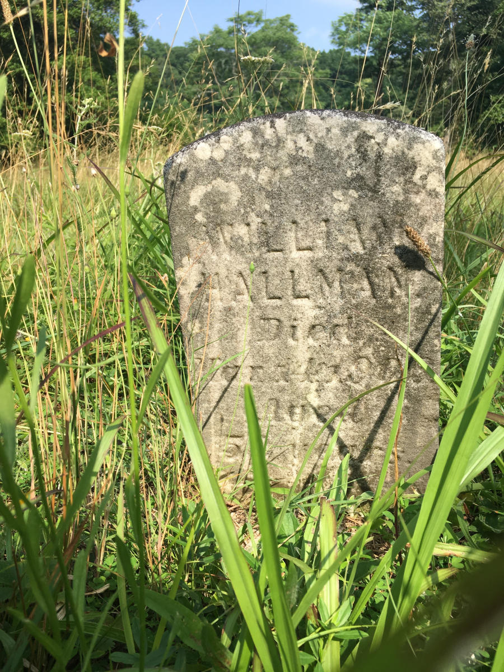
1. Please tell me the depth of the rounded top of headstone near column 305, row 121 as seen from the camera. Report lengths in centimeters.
92.0 cm
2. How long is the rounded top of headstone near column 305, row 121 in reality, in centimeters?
37.3 cm
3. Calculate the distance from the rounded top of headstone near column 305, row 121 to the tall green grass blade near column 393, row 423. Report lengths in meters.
0.420 m
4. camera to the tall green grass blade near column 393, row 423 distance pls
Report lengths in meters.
0.826 m
